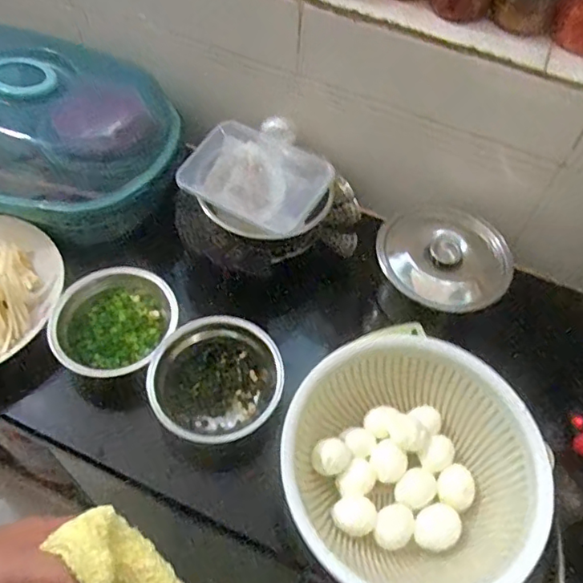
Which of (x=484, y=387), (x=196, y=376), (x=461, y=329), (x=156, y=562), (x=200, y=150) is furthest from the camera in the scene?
(x=461, y=329)

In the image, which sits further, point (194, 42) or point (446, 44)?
point (194, 42)

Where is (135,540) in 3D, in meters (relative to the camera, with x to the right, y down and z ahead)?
(-0.114, 0.183, 0.432)

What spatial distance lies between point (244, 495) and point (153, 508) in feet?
0.303

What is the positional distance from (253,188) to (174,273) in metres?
0.146

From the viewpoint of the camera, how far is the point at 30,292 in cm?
65.4

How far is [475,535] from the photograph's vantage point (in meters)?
0.524

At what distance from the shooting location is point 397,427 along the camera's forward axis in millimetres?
576

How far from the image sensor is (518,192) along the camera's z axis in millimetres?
654

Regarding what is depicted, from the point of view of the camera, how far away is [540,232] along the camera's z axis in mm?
684

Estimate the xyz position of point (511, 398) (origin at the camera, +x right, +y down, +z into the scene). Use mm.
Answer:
(209, 101, 529)

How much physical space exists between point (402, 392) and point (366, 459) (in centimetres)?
8.0

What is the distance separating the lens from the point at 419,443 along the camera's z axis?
22.17 inches

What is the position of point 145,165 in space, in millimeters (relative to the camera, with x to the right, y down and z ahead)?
(-185, -161, 699)

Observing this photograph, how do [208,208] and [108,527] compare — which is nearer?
[108,527]

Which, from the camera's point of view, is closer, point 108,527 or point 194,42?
point 108,527

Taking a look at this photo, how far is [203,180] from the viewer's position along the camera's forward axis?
66.7 cm

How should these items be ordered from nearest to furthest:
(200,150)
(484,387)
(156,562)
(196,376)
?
1. (156,562)
2. (484,387)
3. (196,376)
4. (200,150)

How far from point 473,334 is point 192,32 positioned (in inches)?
22.73

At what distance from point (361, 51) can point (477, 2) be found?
0.135 m

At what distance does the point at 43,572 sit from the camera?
37.9 cm

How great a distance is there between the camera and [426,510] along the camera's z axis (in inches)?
21.19

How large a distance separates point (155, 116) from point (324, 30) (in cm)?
27.4
